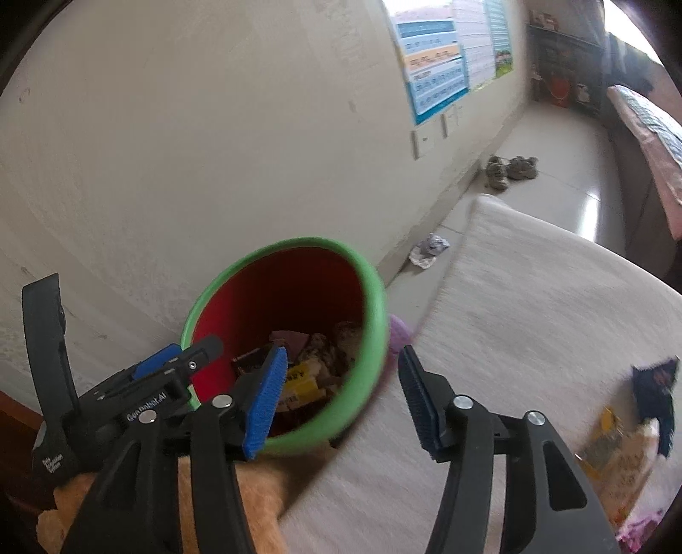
(1) What depth would a depth sensor at the camera report for the crumpled scrap located at (428, 252)? Answer in a sentence.
Solution: The crumpled scrap located at (428, 252) sits 0.796 meters from the camera.
(2) How far does the crumpled scrap located at (428, 252) sit from pixel (204, 390)? Answer in a sentence.
Solution: distance from pixel (204, 390) to the crumpled scrap located at (428, 252) is roughly 0.730 meters
(3) Distance from pixel (423, 161) to pixel (462, 372)? Answer in a sentence.
Solution: The distance separating pixel (462, 372) and pixel (423, 161) is roughly 0.640 meters.
(4) I want the one farther from the camera, pixel (423, 161) or pixel (462, 372). Answer in a sentence.
Solution: Checking pixel (423, 161) against pixel (462, 372), the farther from the camera turns out to be pixel (423, 161).
(5) What's the camera depth reading for pixel (204, 390)? Answer in a sentence.
Solution: Looking through the camera, pixel (204, 390) is about 0.263 meters away.
(6) Pixel (281, 455) to pixel (125, 309), how far? Answer in a sentence.
Solution: Measured in 3D, the distance from pixel (281, 455) to pixel (125, 309) is 0.324 meters.
(7) Is it the case that pixel (125, 309) is closer to the camera than pixel (281, 455)? Write 1 for yes and 0 for no.
Solution: 0
(8) Distance from camera to pixel (480, 350): does it exceed 0.1 meters? Write 1 for yes and 0 for no.
Solution: 1
